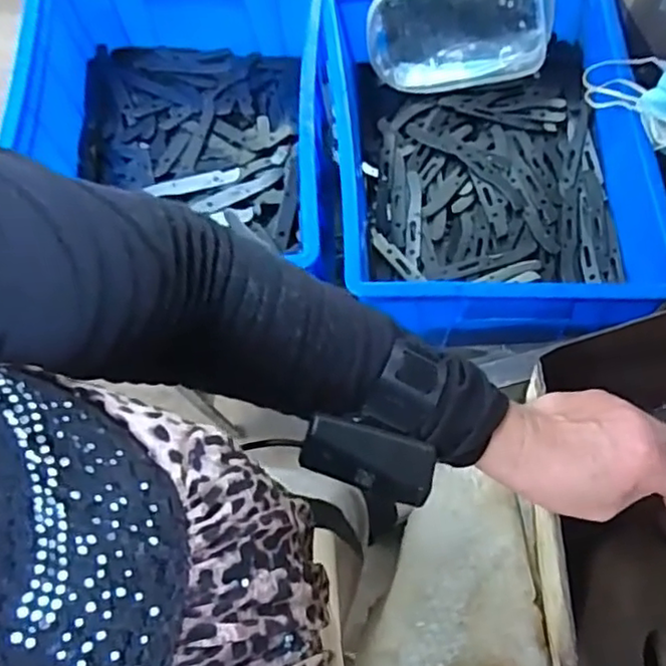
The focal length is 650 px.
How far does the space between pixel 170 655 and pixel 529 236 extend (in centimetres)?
57.6

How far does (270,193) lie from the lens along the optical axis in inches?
29.07

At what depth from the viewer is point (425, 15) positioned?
0.734 m

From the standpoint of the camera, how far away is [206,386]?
0.354 m

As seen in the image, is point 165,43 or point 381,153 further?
point 165,43

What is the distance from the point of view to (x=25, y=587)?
0.182m

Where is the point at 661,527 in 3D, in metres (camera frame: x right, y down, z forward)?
(0.280, 0.167, 0.495)

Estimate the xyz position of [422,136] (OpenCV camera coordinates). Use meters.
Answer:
(0.109, -0.214, 0.745)

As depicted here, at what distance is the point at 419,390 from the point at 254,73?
0.611 m

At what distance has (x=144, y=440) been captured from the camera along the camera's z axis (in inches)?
9.46

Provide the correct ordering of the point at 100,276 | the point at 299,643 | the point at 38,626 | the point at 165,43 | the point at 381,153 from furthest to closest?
the point at 165,43 → the point at 381,153 → the point at 100,276 → the point at 299,643 → the point at 38,626

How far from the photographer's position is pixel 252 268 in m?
0.335

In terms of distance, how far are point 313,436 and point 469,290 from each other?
0.271 m

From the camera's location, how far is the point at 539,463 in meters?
0.360

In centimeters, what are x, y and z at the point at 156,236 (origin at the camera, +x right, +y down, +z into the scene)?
(-7.2, -3.9, 30.7)

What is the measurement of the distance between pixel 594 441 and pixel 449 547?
221mm

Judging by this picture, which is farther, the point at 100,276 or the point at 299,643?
the point at 100,276

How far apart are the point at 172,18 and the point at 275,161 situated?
220 millimetres

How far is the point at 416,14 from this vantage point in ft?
2.414

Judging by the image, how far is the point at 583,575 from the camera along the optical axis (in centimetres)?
42.3

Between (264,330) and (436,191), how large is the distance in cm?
44.4

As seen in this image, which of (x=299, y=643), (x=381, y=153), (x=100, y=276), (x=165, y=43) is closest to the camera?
(x=299, y=643)
